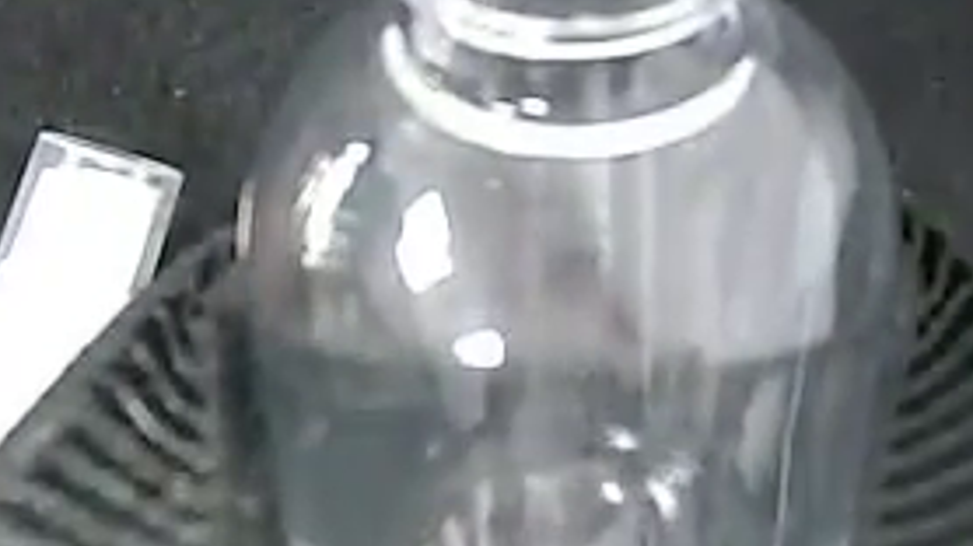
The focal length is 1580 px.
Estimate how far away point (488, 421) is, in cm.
10.8
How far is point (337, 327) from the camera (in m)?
0.111
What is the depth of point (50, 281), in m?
0.188
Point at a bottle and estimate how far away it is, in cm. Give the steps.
Pixel: (572, 201)
Edge pixels: (252, 326), (898, 283)
Apparent size = √((898 - 252)² + (326 - 283)²) = 647 px
Physical size ≈ 4.7 cm
Distance = focal length · physical size / apparent size = 1580 · 4.7 / 647 = 11.5 cm
